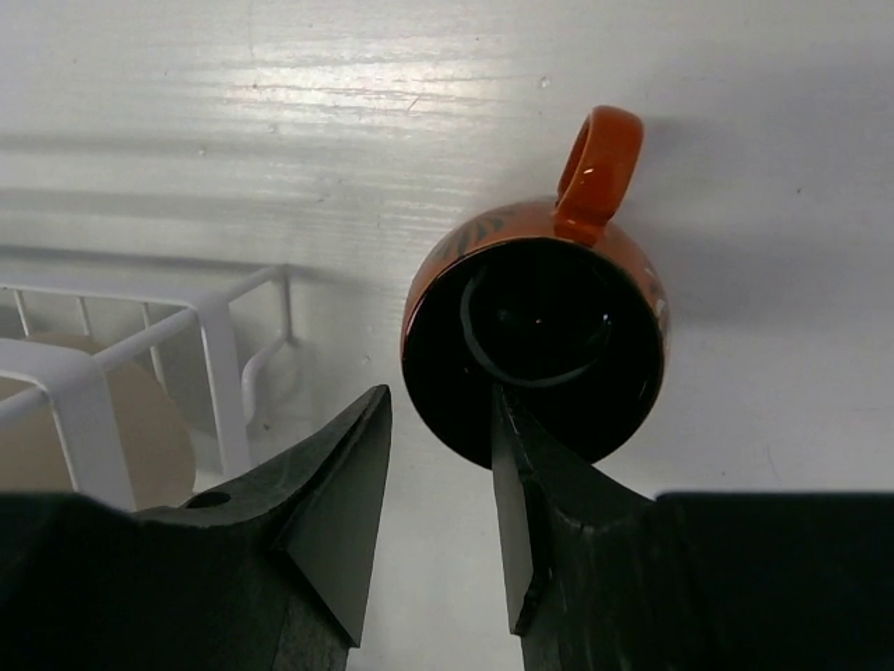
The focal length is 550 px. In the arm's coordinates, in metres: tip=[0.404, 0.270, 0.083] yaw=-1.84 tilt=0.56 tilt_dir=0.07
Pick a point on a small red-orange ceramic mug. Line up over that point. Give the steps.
Small red-orange ceramic mug: pixel (531, 329)
Spot straight below the gripper: (464, 352)
Gap right in the picture ≈ 0.020 m
Gap up in the picture ≈ 0.002 m
Picture right, in the arm's axes = (cos(yaw), sin(yaw)) = (cos(-1.84), sin(-1.84)) = (-0.266, -0.964)
Picture up, in the arm's axes = (-sin(yaw), cos(yaw)) = (0.964, -0.266)
Move = gap right * picture right + gap up * picture up = 0.020 * (-0.266, -0.964) + 0.002 * (0.964, -0.266) = (-0.003, -0.020) m
New position = tip + move = (0.404, 0.270) + (-0.003, -0.020) = (0.401, 0.250) m
Distance to move = sqrt((-0.003)^2 + (-0.020)^2) = 0.02022 m
Already lined up (within 0.02 m)? 0.02022 >= 0.02, so no
